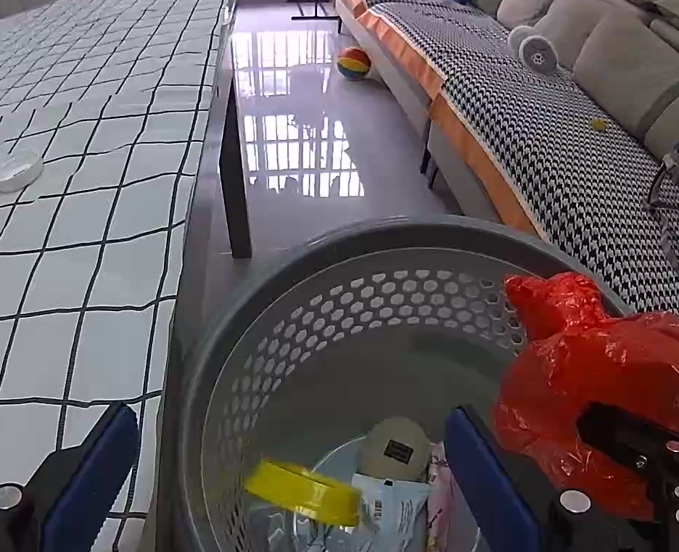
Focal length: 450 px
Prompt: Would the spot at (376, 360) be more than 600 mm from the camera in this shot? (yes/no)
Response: No.

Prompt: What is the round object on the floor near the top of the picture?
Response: It is a colourful ball with red and yellow on it.

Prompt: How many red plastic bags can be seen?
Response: Just one.

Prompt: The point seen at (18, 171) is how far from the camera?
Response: About 241 mm.

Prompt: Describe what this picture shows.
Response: A gripper is over a grey bin with holes in its side, holding a few items, with a red plastic bag at its right edge, between a table with a checked cloth and a sofa with a patterned cover.

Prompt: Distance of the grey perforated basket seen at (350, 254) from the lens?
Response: About 263 mm.

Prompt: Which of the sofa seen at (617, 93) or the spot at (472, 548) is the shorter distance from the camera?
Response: The spot at (472, 548).

